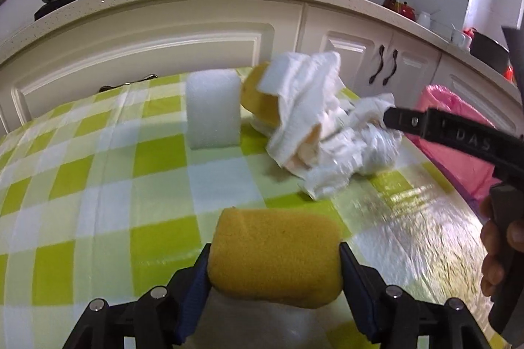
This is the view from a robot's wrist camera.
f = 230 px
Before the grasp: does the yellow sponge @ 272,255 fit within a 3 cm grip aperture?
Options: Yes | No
No
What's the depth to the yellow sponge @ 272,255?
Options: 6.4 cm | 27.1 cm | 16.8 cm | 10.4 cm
10.4 cm
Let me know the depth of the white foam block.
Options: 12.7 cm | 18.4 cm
18.4 cm
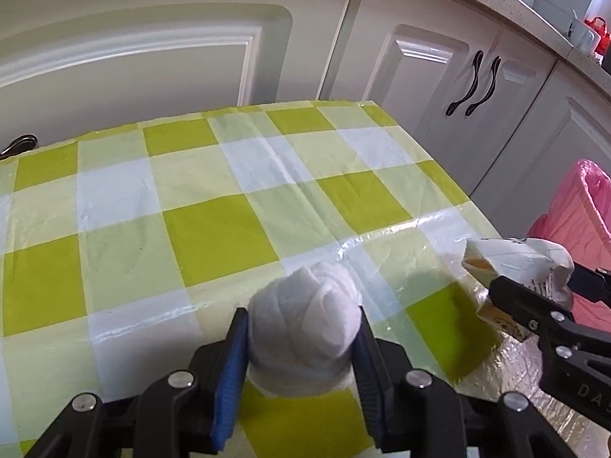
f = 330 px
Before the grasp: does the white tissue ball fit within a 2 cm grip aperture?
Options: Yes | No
No
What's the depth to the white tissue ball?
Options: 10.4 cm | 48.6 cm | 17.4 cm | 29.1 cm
10.4 cm
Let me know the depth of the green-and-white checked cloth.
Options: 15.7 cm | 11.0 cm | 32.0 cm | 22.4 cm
15.7 cm
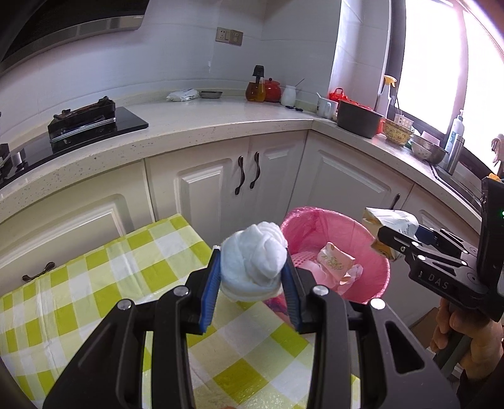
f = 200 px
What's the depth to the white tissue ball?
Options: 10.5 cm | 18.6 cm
10.5 cm
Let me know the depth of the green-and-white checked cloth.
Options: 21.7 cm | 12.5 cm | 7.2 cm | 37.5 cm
21.7 cm
